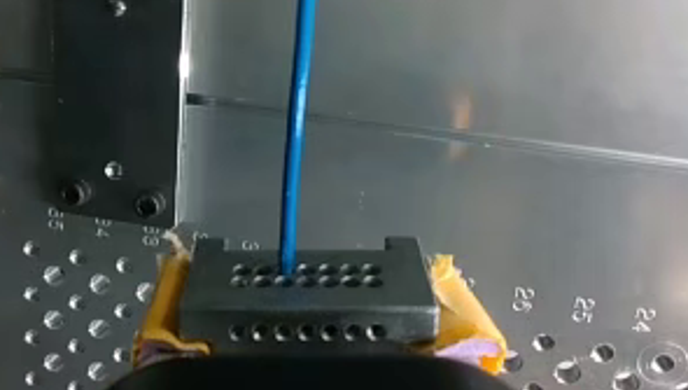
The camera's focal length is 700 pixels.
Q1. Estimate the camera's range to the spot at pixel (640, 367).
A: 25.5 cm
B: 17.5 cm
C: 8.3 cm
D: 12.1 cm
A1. A

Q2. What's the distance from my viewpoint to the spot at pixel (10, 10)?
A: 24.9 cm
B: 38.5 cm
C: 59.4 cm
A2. A

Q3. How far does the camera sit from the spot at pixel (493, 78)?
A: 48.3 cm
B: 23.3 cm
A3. B

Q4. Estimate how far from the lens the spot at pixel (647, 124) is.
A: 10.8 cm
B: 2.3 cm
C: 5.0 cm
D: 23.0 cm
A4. D

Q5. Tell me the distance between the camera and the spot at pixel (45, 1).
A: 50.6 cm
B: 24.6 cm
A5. B

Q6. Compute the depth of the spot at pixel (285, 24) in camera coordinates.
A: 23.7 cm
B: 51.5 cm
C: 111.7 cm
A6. A

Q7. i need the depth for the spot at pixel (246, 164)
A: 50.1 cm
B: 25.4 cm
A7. B

